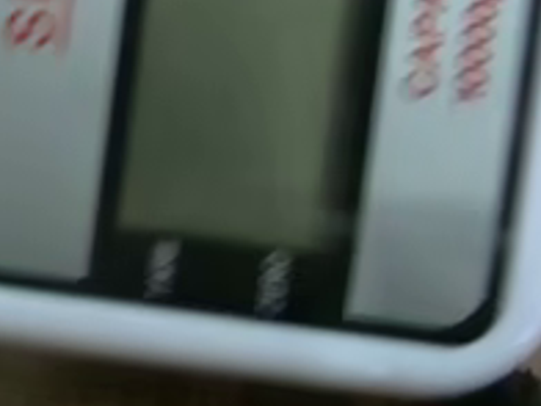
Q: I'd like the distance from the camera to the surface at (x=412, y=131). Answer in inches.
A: 3.4
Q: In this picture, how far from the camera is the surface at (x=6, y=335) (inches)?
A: 3.3
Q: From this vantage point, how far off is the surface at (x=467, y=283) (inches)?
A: 3.6
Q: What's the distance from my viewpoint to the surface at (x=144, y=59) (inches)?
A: 3.2
